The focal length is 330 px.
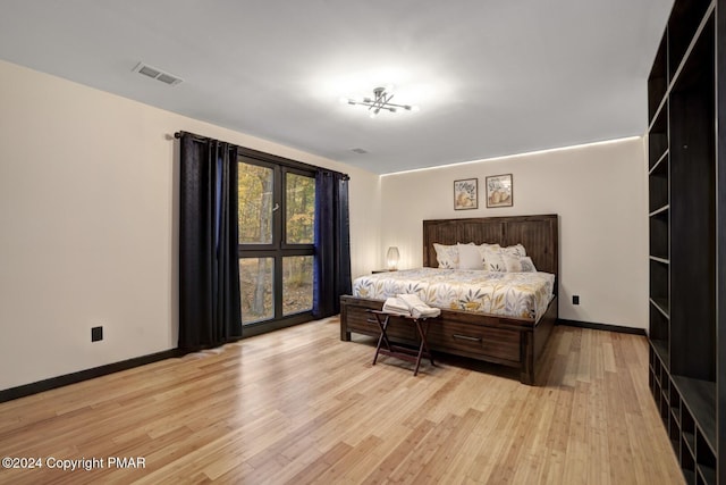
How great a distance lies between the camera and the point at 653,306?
2.20m

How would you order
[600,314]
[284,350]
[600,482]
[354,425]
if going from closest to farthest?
[600,482], [354,425], [284,350], [600,314]

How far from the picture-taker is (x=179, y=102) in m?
2.95

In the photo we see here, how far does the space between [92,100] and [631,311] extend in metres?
5.88

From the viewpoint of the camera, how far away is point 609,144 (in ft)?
13.2

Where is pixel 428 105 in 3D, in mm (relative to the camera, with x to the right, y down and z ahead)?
(593, -1248, 2992)

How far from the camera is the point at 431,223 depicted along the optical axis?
537 cm

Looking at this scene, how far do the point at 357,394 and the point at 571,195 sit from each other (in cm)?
375

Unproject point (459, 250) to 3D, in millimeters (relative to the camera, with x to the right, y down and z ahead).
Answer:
(1382, 113, 4691)

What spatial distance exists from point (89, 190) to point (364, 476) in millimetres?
2917

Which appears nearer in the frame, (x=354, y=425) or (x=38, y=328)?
(x=354, y=425)

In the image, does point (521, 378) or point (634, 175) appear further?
point (634, 175)

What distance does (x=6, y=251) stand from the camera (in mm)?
2287

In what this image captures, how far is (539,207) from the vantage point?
448cm

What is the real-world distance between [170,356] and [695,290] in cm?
390

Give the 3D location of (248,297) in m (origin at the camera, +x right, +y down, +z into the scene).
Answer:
(-1.37, 0.65, 3.95)

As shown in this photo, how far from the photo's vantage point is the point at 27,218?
237 cm

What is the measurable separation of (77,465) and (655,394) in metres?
3.48

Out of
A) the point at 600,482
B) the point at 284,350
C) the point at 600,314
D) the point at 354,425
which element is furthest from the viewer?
the point at 600,314

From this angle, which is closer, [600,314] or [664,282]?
[664,282]

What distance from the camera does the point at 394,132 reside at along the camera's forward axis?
375 cm

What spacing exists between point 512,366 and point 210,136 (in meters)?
3.60

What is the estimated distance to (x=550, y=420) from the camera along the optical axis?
2033 millimetres
